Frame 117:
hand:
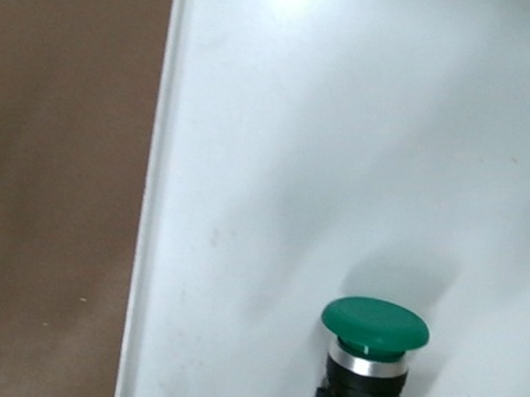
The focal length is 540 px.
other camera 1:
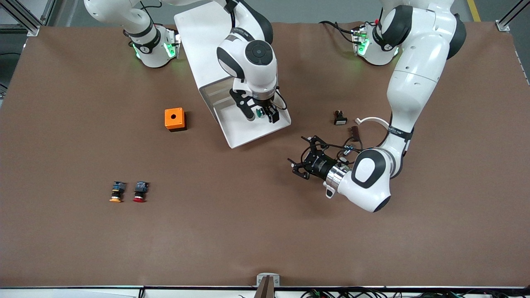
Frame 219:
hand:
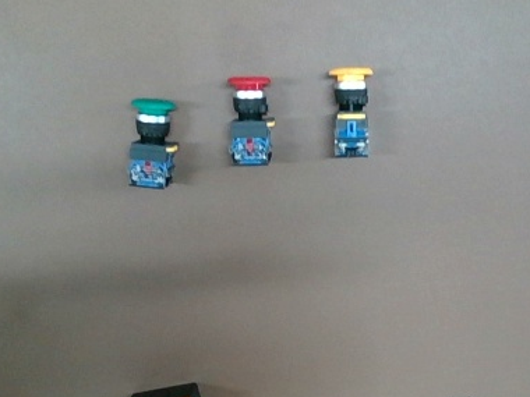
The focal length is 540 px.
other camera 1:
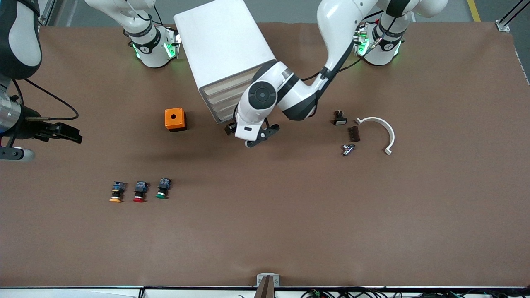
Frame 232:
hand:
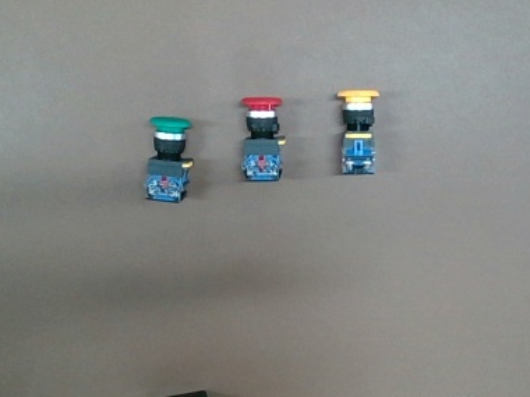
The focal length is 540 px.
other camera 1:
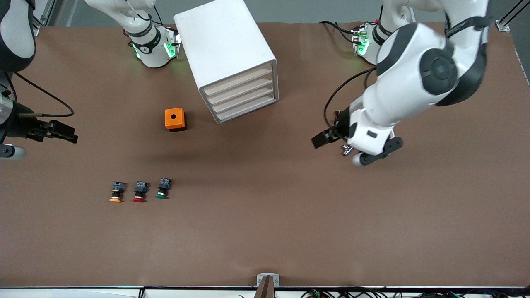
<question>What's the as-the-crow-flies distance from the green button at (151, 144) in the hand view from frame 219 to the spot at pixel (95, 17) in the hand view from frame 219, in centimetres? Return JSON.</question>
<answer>{"result_cm": 12.5}</answer>
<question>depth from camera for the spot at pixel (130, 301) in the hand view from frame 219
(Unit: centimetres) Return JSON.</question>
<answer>{"result_cm": 55.3}</answer>
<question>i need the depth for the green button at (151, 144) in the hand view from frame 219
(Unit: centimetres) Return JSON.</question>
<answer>{"result_cm": 49.6}</answer>
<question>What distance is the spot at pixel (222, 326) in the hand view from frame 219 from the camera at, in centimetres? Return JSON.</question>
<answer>{"result_cm": 54.9}</answer>
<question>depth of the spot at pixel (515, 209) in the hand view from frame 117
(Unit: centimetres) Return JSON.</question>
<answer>{"result_cm": 19.8}</answer>
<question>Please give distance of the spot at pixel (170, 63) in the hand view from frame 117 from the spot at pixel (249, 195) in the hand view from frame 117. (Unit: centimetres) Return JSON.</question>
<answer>{"result_cm": 5.6}</answer>
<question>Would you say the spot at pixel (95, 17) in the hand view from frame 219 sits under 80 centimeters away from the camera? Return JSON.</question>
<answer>{"result": true}</answer>
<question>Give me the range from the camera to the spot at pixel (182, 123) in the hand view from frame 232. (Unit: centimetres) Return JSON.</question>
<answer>{"result_cm": 51.2}</answer>
